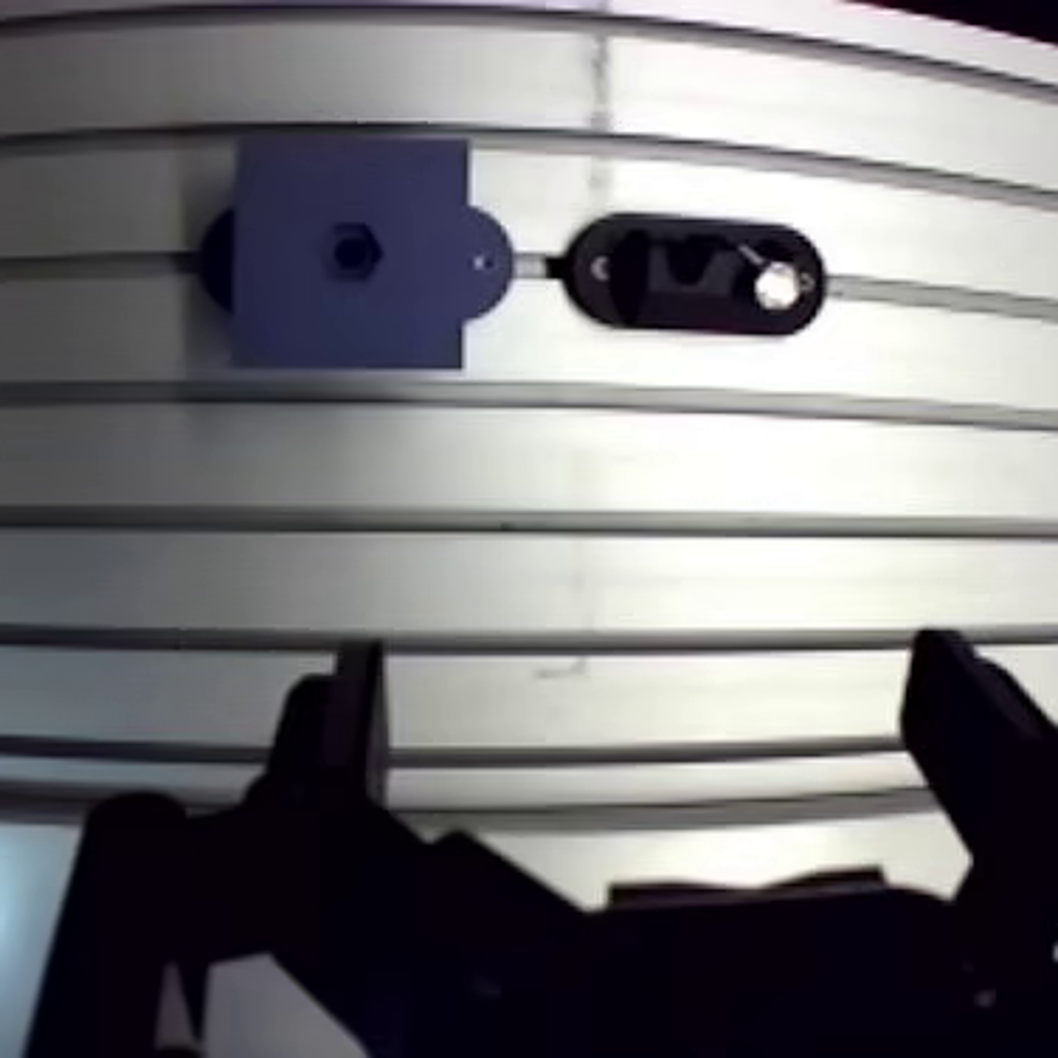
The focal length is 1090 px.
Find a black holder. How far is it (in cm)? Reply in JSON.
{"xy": [693, 277], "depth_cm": 37.5}
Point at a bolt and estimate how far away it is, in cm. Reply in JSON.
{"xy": [778, 279], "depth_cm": 36.0}
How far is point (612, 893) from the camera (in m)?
0.46
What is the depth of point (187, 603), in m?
0.42
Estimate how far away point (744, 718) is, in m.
0.45
